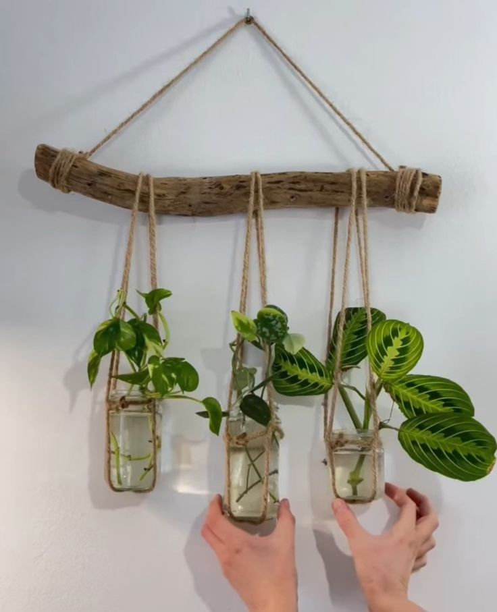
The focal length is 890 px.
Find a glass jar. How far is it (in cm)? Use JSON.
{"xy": [251, 471], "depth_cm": 96.0}
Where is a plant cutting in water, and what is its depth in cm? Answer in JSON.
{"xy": [254, 404], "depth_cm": 94.7}
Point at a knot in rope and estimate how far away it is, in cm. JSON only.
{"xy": [407, 189], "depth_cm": 98.5}
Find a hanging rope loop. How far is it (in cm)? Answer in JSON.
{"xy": [243, 301], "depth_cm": 100.2}
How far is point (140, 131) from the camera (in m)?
1.09
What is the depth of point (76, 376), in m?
1.05
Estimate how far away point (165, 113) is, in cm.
109.0
